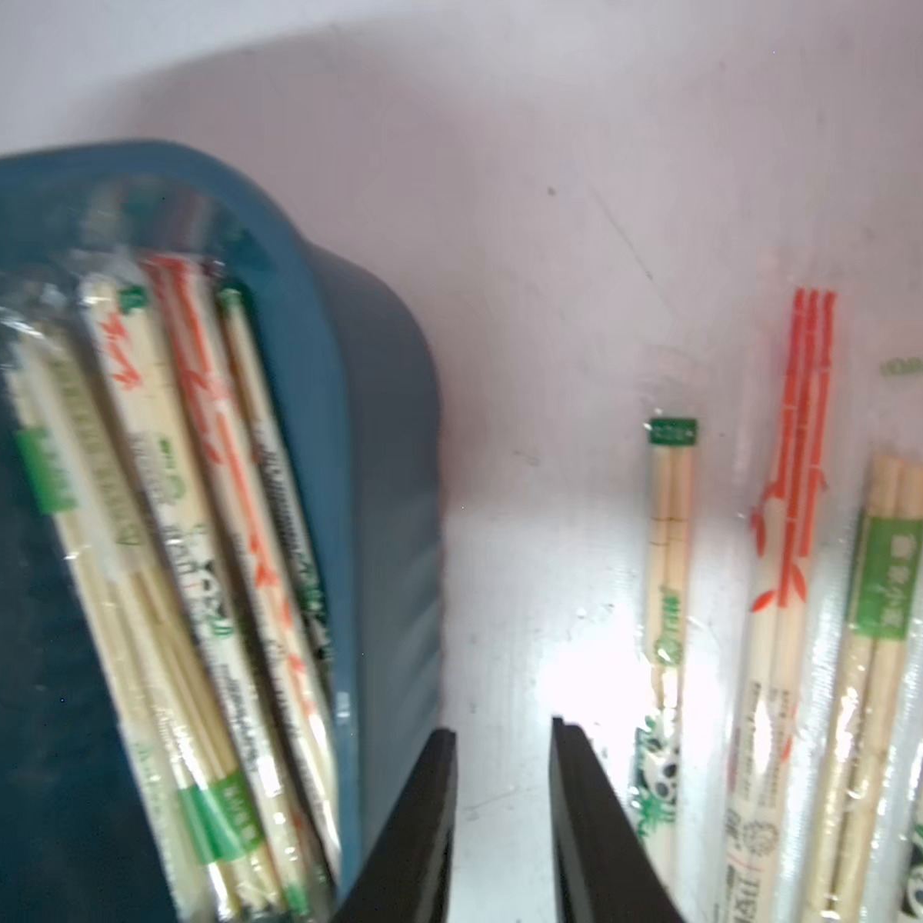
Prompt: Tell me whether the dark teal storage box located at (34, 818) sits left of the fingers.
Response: yes

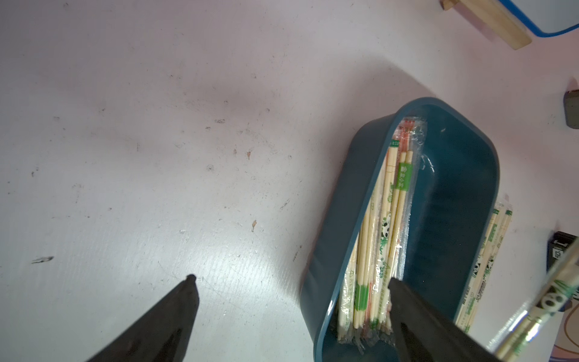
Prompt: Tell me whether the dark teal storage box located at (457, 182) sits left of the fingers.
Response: no

